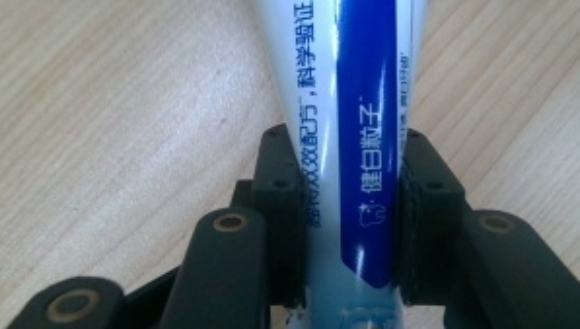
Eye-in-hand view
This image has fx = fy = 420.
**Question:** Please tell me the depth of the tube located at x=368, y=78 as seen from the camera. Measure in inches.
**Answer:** 3.2 in

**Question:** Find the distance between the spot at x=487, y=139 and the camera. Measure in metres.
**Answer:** 0.140 m

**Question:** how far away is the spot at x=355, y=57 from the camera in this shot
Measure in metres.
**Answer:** 0.080 m

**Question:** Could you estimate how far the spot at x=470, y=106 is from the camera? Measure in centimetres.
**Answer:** 14.0 cm

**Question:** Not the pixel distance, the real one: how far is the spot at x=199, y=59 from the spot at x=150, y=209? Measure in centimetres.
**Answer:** 5.1 cm

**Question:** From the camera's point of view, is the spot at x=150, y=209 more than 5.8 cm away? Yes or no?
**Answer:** yes

